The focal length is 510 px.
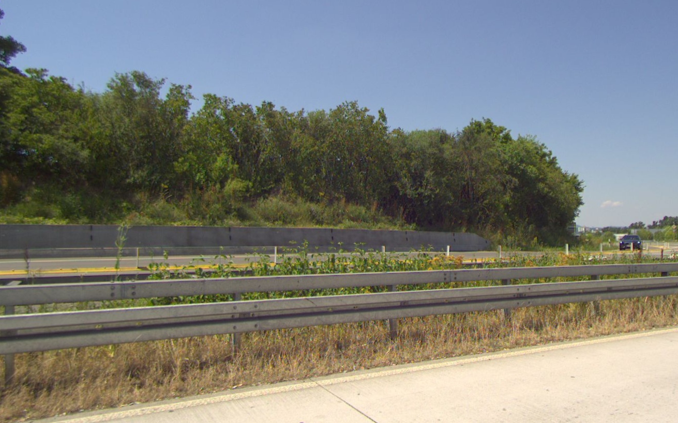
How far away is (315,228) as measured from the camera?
23.6m

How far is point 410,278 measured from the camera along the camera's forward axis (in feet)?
21.4

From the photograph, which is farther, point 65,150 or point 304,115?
point 304,115

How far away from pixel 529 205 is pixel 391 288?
43943mm

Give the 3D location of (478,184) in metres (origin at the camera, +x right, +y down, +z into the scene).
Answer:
(9.91, -1.88, 35.78)

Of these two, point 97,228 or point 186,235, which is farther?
point 186,235

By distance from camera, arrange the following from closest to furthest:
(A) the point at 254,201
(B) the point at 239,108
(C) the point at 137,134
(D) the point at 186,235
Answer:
(D) the point at 186,235
(C) the point at 137,134
(A) the point at 254,201
(B) the point at 239,108

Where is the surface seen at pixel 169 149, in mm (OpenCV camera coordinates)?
(-7784, -2745, 24060)

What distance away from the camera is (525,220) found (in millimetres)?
44676

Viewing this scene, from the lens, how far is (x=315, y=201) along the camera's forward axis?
84.4 feet

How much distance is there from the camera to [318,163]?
1150 inches

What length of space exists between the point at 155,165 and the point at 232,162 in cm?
328

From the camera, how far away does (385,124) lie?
28.5m

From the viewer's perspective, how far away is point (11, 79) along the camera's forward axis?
23464mm

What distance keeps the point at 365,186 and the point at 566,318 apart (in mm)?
21581

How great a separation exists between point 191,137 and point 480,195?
68.0ft

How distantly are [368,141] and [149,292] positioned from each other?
28.0 metres

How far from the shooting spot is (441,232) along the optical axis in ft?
97.8

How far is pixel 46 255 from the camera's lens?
56.0ft

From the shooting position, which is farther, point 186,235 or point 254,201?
point 254,201

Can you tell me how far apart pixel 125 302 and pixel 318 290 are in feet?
7.64

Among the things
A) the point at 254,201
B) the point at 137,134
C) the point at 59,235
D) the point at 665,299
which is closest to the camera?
the point at 665,299

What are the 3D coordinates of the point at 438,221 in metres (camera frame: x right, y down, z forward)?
(6.34, 0.61, 31.85)
